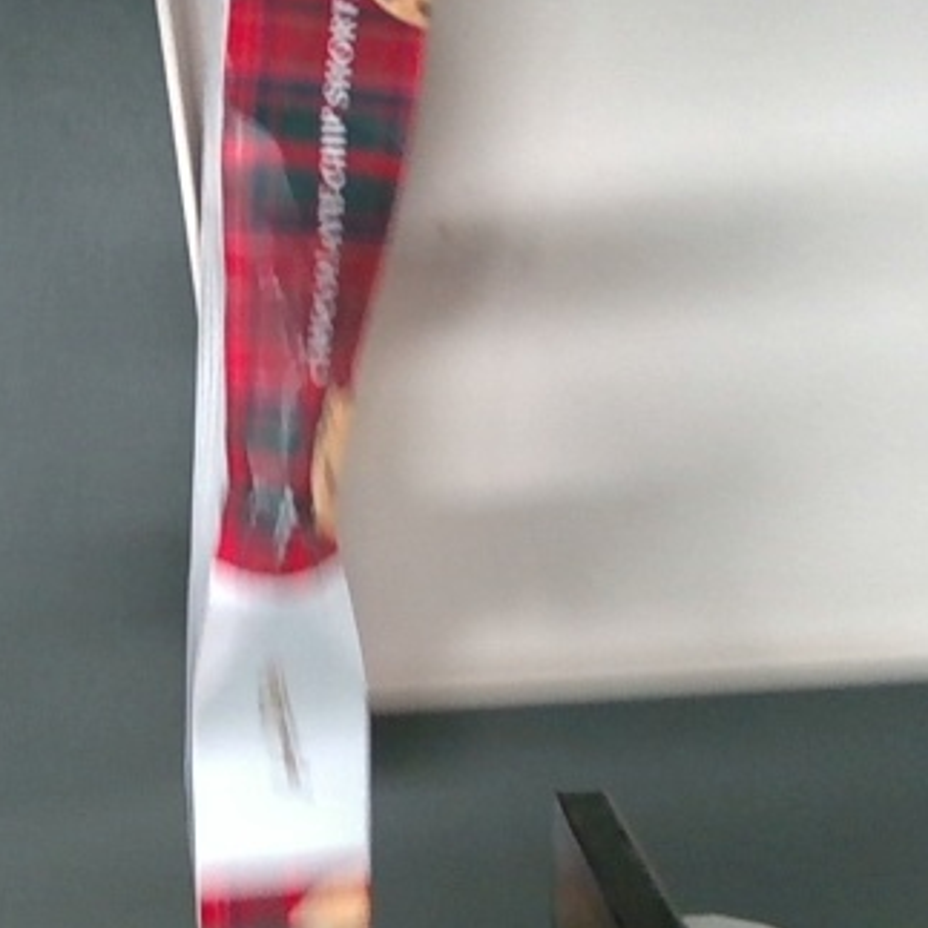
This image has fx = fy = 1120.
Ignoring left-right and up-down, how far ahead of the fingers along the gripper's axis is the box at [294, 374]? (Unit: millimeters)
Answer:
68 mm ahead.
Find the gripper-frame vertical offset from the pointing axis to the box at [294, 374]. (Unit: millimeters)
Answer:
It's 55 mm up.
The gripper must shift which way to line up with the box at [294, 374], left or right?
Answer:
Right, I think.
